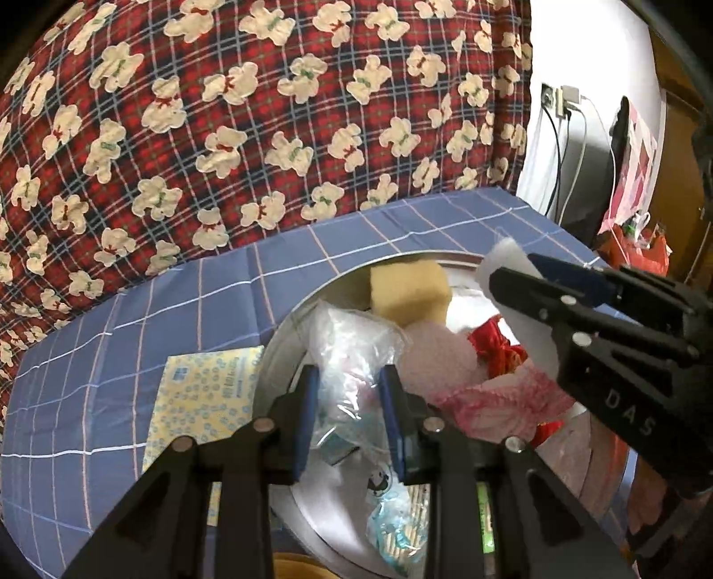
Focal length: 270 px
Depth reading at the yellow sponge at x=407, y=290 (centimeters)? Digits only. 21.2
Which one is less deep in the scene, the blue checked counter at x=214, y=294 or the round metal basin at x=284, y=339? round metal basin
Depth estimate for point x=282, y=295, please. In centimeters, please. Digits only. 31.0
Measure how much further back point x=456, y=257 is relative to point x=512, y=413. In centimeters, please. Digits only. 10.6
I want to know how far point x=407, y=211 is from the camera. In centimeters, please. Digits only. 43.9
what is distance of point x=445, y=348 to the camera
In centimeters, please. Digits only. 19.5
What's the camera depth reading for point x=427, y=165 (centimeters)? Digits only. 44.0
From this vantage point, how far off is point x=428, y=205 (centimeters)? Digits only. 45.2
